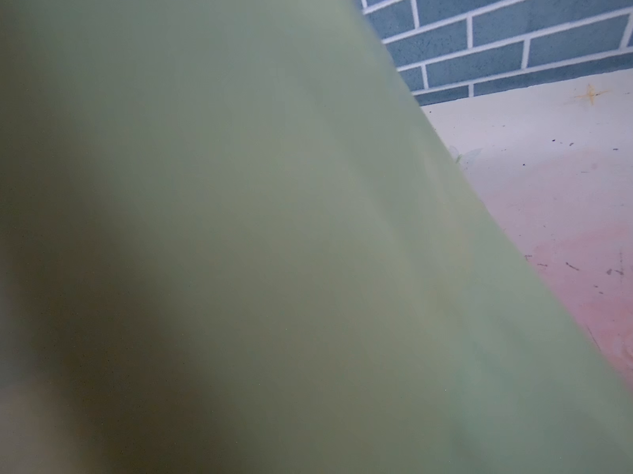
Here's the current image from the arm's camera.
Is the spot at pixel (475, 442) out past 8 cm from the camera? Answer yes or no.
yes
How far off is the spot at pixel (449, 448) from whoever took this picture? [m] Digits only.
0.068
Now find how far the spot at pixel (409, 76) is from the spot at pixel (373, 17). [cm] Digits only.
9.2
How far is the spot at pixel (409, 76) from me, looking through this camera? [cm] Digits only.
41.9
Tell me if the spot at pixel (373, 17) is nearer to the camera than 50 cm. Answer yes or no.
yes
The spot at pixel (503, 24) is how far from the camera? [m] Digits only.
0.326
